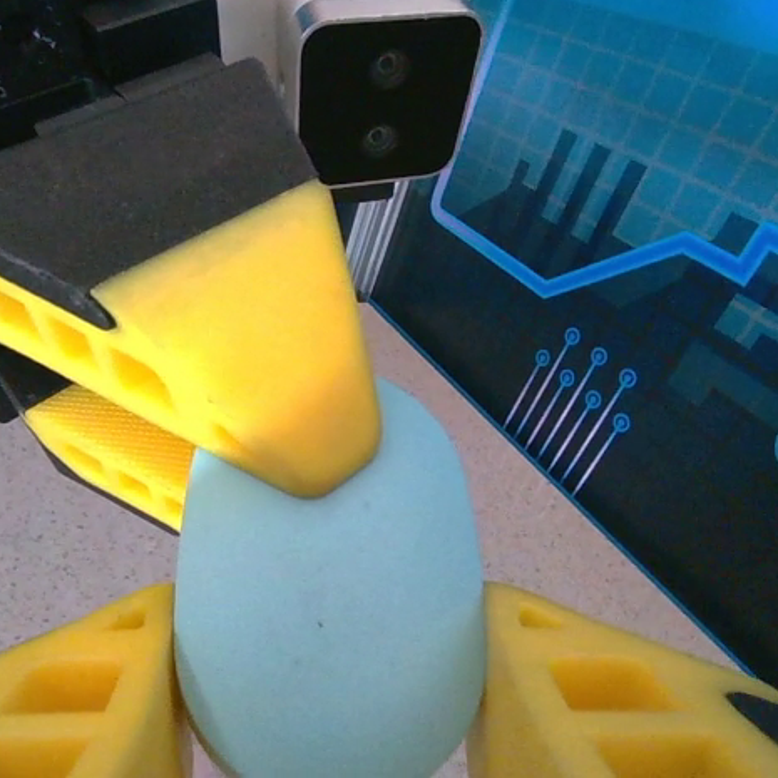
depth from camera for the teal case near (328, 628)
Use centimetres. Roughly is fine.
About 8 centimetres.

